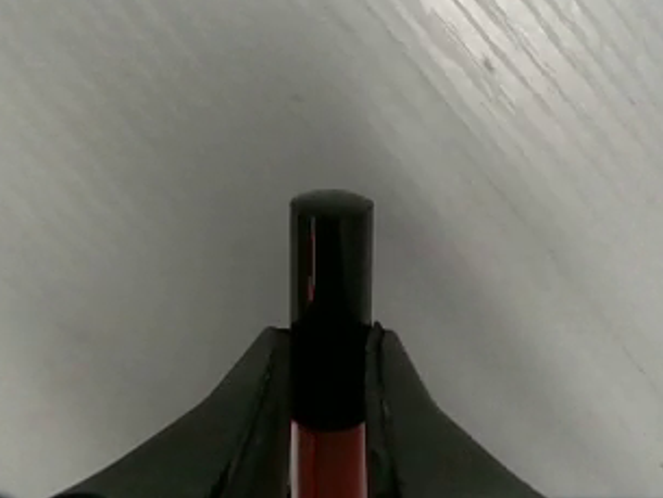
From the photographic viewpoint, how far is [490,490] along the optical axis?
80 mm

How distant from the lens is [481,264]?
0.171m

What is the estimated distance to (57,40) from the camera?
16.0cm

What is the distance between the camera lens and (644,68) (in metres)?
0.160

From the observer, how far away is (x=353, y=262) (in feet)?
0.432

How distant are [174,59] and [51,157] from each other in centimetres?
3.1

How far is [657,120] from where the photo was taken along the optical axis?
162 mm

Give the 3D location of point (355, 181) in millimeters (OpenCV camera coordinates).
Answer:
(5, -13, 166)

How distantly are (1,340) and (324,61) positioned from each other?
0.087 meters

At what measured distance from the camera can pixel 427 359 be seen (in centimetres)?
17.7

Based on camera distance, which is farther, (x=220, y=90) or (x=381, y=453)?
(x=220, y=90)

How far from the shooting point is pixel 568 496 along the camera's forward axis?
186 mm

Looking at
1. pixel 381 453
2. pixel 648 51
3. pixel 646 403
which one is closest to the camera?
pixel 381 453

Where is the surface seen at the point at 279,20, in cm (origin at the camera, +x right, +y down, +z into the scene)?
(-1.0, -4.2, 15.8)

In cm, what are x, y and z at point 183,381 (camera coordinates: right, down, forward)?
(-3.1, 2.8, 17.8)

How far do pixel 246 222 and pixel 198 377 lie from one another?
0.035 m

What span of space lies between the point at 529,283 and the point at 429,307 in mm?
21

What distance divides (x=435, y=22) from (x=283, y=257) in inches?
2.13

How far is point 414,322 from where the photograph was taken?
17.5 centimetres

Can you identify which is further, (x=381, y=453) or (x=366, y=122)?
(x=366, y=122)

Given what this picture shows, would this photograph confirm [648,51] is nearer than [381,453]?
No

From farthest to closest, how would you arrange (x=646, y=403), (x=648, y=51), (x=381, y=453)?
(x=646, y=403) > (x=648, y=51) > (x=381, y=453)

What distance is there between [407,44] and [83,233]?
7.3cm
